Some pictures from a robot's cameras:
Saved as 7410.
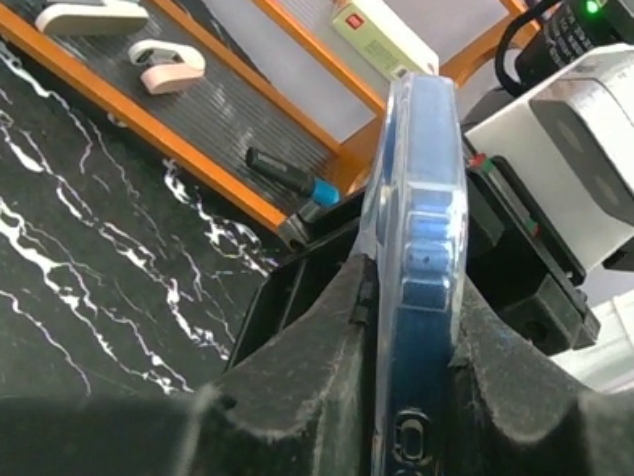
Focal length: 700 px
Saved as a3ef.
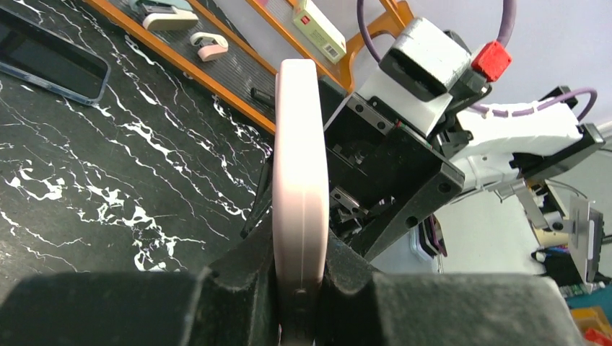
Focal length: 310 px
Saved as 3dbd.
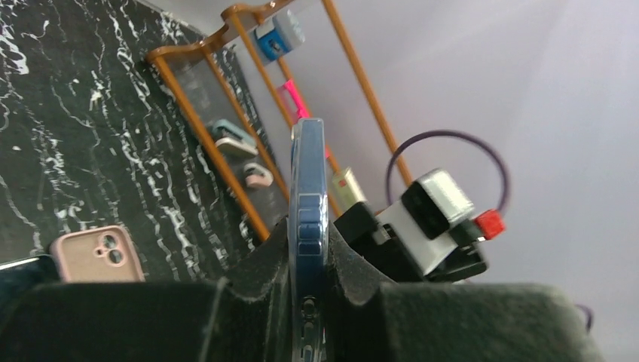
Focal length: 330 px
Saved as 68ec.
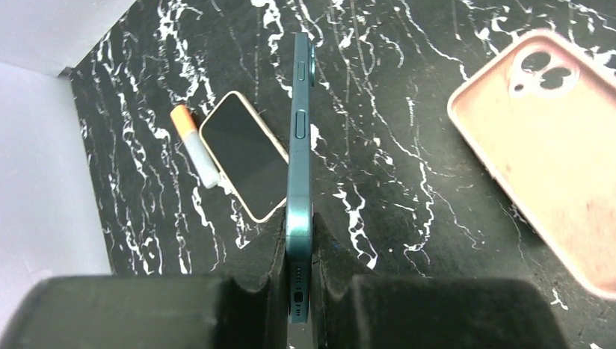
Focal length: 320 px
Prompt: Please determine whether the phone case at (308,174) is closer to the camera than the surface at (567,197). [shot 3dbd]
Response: Yes.

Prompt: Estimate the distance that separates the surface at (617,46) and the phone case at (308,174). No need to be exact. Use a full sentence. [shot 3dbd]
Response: The distance from the surface at (617,46) to the phone case at (308,174) is 806 mm.

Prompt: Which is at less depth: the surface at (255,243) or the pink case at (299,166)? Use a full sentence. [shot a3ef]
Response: Between the surface at (255,243) and the pink case at (299,166), the one more in the foreground is the pink case at (299,166).

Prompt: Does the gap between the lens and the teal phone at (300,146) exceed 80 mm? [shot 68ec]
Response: Yes.

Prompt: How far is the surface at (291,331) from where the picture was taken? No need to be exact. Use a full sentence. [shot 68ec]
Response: The surface at (291,331) has a depth from the camera of 333 mm.

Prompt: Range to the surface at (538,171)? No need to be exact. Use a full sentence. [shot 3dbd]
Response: The surface at (538,171) appears at a camera distance of 678 mm.

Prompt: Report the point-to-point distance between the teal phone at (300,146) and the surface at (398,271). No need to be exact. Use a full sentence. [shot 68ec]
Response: The straight-line distance between the teal phone at (300,146) and the surface at (398,271) is 210 mm.

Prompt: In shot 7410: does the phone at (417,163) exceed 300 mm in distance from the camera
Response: No.

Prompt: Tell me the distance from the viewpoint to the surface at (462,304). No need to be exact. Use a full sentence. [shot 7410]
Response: The surface at (462,304) appears at a camera distance of 105 mm.

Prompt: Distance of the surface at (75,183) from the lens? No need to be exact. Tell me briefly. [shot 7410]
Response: The depth of the surface at (75,183) is 535 mm.

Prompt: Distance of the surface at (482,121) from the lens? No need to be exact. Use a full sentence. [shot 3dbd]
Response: The estimated depth of the surface at (482,121) from the camera is 707 mm.

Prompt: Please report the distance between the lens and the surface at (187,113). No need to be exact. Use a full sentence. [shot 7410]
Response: Looking through the camera, the surface at (187,113) is about 645 mm away.

